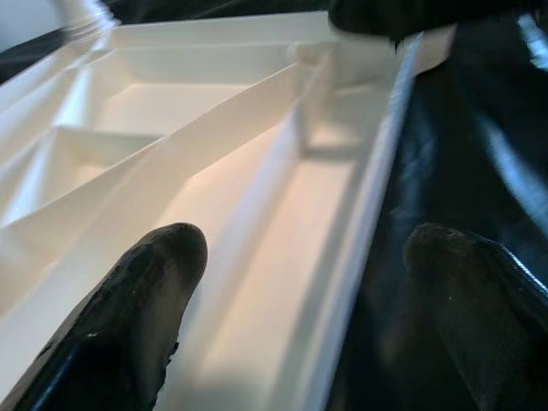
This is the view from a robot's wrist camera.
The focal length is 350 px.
**Camera-to-spot at 126,390 range (mm)?**
roughly 63 mm

**Which is nearer to us in this shot, the spot at 497,223 or the spot at 147,296?**
the spot at 147,296

**Measure the spot at 147,296 to the spot at 497,223, straight line. [mm]**
roughly 153 mm

**Based on this photo, what's the distance between the spot at 496,357 and the spot at 436,258 (mm)?**
roughly 27 mm

